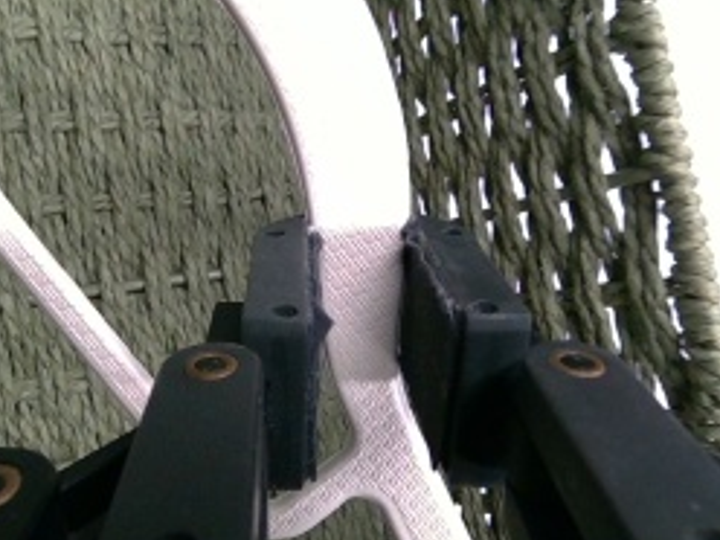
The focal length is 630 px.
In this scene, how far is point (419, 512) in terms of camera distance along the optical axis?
10.1 centimetres

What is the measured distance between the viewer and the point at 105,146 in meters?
0.173

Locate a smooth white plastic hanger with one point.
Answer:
[344,143]

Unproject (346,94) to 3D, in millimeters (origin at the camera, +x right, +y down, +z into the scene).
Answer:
(-2, -24, 85)

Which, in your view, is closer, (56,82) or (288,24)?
(288,24)

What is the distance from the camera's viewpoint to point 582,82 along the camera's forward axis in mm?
126

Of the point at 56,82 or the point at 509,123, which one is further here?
the point at 56,82

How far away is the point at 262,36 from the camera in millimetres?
82

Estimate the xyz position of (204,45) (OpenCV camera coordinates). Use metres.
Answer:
(-0.048, -0.069, 0.190)

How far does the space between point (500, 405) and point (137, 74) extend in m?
0.149

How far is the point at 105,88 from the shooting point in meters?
0.173

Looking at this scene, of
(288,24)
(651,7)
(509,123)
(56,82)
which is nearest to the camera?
(288,24)

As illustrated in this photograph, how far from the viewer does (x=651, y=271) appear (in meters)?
0.120

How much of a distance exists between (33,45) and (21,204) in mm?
45

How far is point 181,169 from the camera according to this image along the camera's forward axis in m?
0.182

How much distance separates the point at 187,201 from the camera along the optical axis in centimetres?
18.1

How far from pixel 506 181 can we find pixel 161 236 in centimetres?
9.5
